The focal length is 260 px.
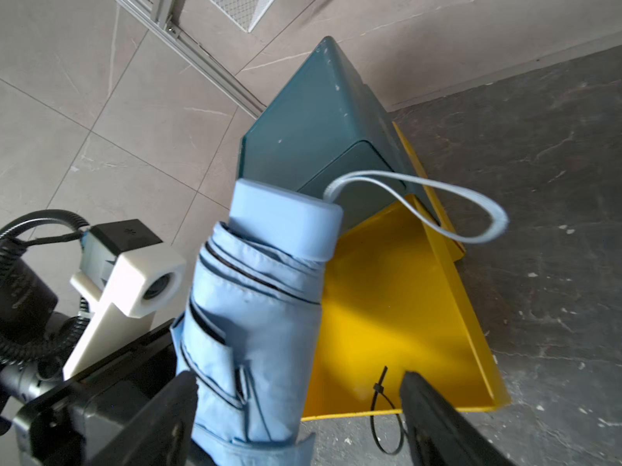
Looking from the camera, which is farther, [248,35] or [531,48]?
[248,35]

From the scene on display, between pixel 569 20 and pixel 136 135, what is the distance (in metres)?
0.780

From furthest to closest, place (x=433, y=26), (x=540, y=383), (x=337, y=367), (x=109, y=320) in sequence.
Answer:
(x=433, y=26), (x=337, y=367), (x=540, y=383), (x=109, y=320)

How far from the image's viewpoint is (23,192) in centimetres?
49.6

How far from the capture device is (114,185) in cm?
58.7

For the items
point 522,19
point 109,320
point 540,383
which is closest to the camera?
point 109,320

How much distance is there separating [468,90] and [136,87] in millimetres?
688

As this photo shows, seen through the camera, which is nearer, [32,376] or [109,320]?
[109,320]

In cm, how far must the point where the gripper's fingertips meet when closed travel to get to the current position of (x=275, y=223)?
6.0

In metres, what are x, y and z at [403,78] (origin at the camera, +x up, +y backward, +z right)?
(0.271, -0.497, 0.172)

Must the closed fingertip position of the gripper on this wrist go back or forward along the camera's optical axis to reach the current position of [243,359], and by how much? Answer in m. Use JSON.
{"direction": "forward", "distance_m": 0.022}

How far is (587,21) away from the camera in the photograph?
1.069ft

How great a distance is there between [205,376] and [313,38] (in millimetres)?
562

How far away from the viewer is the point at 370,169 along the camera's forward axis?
0.209 m

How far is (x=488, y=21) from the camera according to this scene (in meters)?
0.365

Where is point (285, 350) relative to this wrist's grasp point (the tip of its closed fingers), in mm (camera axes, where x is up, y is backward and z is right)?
(0, -26, -10)

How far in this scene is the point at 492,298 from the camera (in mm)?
292

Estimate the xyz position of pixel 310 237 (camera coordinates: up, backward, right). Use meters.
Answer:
(-0.002, -0.115, -0.001)

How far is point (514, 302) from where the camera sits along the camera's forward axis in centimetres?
27.7

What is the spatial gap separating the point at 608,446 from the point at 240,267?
303 mm

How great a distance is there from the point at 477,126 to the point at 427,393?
413mm

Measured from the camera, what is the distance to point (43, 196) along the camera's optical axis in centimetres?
51.5

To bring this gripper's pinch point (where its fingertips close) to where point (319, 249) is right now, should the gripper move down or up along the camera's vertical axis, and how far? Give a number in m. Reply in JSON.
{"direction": "up", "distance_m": 0.044}

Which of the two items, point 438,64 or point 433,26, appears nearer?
point 433,26

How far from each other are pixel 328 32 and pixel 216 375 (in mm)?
545

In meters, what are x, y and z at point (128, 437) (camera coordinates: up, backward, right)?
(-0.047, -0.063, -0.045)

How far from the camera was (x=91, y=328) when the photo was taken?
13.8 centimetres
